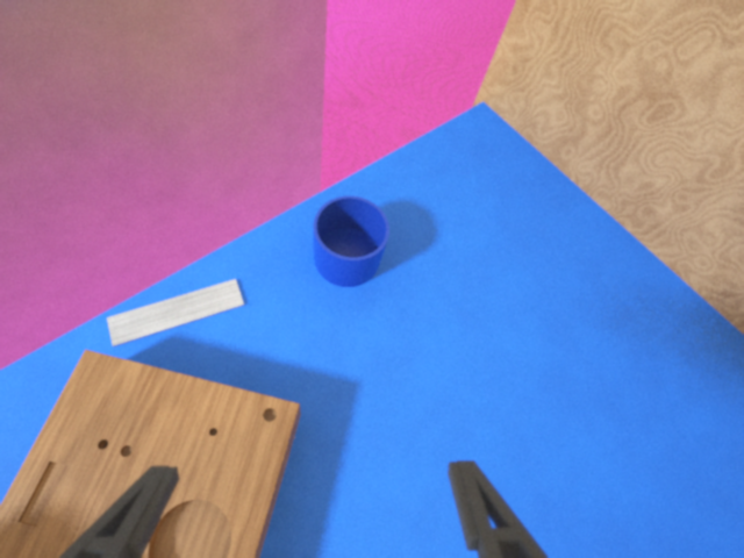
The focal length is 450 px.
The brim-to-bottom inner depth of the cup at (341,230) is 5 cm.
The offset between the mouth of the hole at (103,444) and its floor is 1 cm.
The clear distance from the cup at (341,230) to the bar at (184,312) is 7 cm.
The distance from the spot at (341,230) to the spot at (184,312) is 16 cm.
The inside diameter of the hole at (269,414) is 1 cm.
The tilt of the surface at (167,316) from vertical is 90°.
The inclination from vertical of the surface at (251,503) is 90°.
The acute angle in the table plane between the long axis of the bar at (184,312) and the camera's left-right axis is 23°.
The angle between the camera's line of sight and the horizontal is 63°.
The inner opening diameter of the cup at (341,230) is 6 cm.
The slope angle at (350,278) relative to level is 89°.
